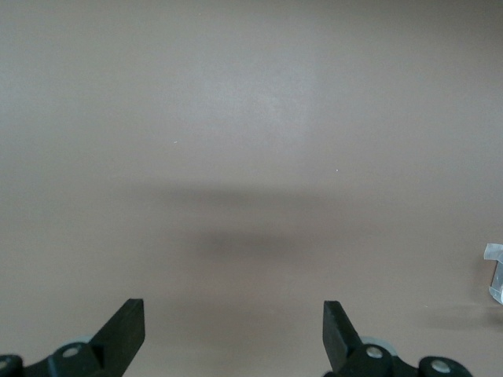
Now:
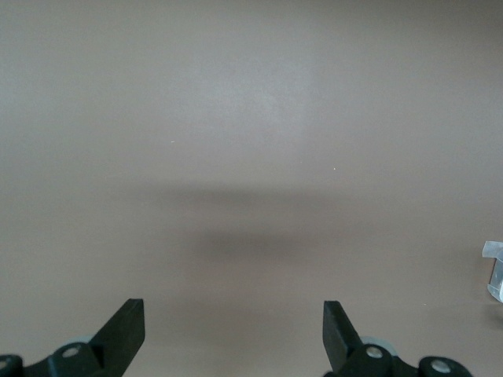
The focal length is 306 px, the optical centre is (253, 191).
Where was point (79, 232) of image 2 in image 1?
[81, 232]
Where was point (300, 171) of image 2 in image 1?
[303, 172]
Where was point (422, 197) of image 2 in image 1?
[424, 199]
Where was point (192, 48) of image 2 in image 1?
[196, 48]
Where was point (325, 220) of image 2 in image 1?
[327, 221]
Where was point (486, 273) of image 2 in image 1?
[487, 275]
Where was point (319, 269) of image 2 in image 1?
[321, 270]
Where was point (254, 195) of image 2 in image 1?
[256, 196]
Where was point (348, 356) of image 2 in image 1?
on the gripper
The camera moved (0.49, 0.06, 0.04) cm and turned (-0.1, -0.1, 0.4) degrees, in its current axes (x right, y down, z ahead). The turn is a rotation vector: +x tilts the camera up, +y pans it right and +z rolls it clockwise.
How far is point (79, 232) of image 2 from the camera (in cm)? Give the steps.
Same point in image 1: (81, 232)
Lens distortion: small
Without the rotation = (81, 232) rotated by (0.1, 0.1, -0.4) degrees = (82, 233)
Parallax in x = 82 - 79 = 3 px, too small to triangulate
Estimated depth: about 52.9 cm
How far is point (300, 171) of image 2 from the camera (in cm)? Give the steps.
Same point in image 1: (303, 172)
Lens distortion: small
Without the rotation = (303, 172) rotated by (0.1, 0.1, -0.4) degrees = (303, 171)
Parallax in x = 303 - 300 = 3 px, too small to triangulate
Estimated depth: about 51.4 cm
